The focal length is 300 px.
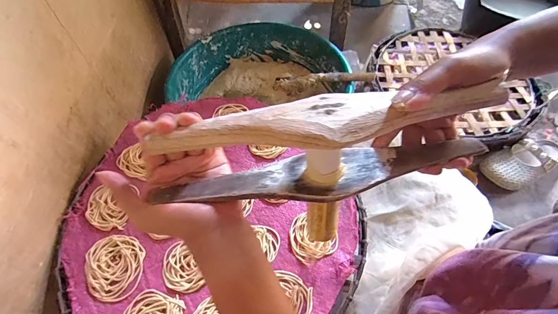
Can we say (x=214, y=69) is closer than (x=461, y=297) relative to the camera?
No

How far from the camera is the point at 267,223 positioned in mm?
425

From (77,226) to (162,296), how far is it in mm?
161

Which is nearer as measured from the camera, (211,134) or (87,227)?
(211,134)

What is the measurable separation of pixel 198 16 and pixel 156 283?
1.097 m

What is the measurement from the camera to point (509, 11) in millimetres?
1213

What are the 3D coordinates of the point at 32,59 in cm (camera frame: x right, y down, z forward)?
(-31.9, -12.5, 39.0)

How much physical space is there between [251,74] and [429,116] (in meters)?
0.667

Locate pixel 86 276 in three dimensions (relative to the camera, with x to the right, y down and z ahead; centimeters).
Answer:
(-24.2, 15.0, 37.8)

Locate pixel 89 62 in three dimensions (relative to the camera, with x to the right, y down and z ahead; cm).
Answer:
(-32.1, -16.0, 51.2)

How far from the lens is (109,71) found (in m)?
0.570

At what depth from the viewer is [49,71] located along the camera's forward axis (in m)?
0.418

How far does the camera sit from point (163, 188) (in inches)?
11.20

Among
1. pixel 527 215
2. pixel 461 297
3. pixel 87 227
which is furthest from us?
pixel 527 215

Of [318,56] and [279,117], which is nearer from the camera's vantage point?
[279,117]

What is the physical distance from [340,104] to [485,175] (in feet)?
2.147

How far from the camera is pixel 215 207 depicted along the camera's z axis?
0.278 meters

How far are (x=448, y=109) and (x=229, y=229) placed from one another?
21.4cm

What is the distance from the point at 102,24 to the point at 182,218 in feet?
1.590

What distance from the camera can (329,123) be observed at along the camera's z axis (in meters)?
0.231

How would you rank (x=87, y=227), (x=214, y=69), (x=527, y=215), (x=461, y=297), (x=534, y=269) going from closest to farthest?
(x=534, y=269) < (x=461, y=297) < (x=87, y=227) < (x=527, y=215) < (x=214, y=69)

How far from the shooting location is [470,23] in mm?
932

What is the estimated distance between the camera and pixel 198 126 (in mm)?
242
